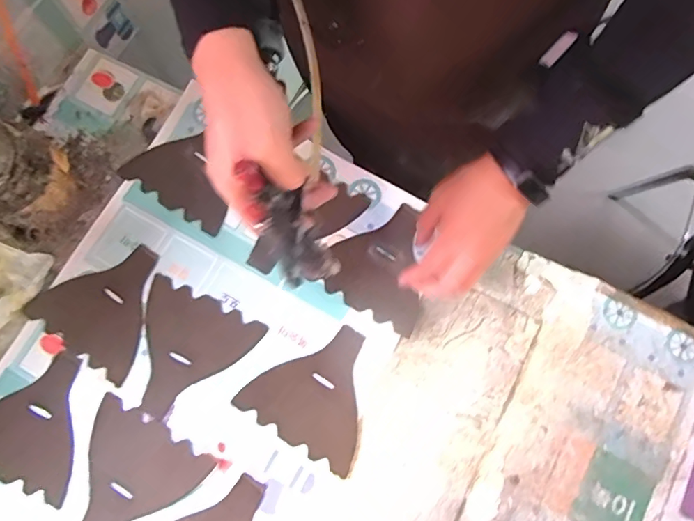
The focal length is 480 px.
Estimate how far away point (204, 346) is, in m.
0.54
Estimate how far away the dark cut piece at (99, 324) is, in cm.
54.8
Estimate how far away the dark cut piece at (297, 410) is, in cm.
52.9
